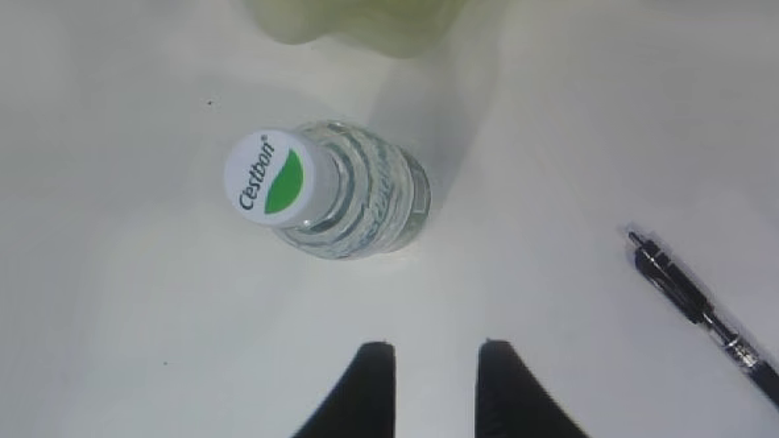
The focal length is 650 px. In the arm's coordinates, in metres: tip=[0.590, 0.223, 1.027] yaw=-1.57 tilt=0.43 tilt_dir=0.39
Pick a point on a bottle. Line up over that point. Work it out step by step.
Bottle: at (340, 193)
Spot straight below the gripper: (505, 288)
Offset right in the image ≈ -0.048 m
Offset up in the image ≈ 0.044 m
Image right, in the arm's axes = (cos(yaw), sin(yaw)) = (cos(-1.57), sin(-1.57)) = (0.001, -1.000)
Image up, in the arm's axes = (-sin(yaw), cos(yaw)) = (1.000, 0.001)
Move = offset right * image right + offset up * image up = -0.048 * (0.001, -1.000) + 0.044 * (1.000, 0.001) = (0.044, 0.048) m
Target = tip + move = (0.590, 0.223) + (0.044, 0.048) = (0.634, 0.271) m
Length of the move = sqrt(0.044^2 + 0.048^2) = 0.065 m
Lined up before moving (within 0.02 m)? 0.065 >= 0.02, so no
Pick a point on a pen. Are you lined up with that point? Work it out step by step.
Pen: at (654, 263)
Spot straight below the gripper: (505, 288)
Offset right in the image ≈ 0.079 m
Offset up in the image ≈ 0.016 m
Image right, in the arm's axes = (cos(yaw), sin(yaw)) = (cos(-1.57), sin(-1.57)) = (0.001, -1.000)
Image up, in the arm's axes = (-sin(yaw), cos(yaw)) = (1.000, 0.001)
Move = offset right * image right + offset up * image up = 0.079 * (0.001, -1.000) + 0.016 * (1.000, 0.001) = (0.016, -0.079) m
Target = tip + move = (0.590, 0.223) + (0.016, -0.079) = (0.606, 0.144) m
Length of the move = sqrt(0.016^2 + (-0.079)^2) = 0.081 m
Lined up (within 0.02 m)? 0.081 >= 0.02, so no
